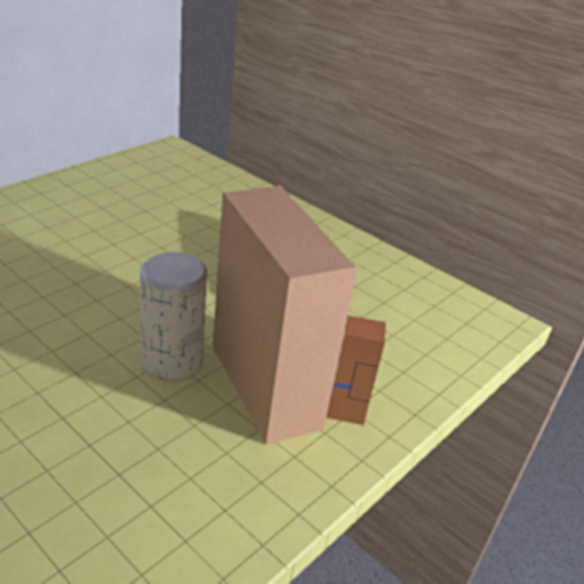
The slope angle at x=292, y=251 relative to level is 0 degrees.
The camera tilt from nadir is 55 degrees.
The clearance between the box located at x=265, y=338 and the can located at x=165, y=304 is 17 millimeters.
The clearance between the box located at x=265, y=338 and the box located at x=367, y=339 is 11 millimeters.
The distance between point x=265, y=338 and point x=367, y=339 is 94 millimeters.
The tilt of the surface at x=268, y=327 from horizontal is 90 degrees.
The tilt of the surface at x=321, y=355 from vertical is 0 degrees.
